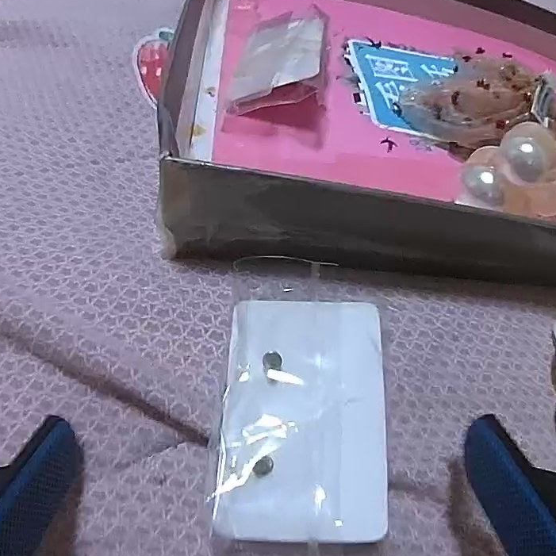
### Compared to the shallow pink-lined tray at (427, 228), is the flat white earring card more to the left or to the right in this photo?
left

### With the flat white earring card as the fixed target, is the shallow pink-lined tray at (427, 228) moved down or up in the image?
down

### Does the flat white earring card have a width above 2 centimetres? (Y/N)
Y

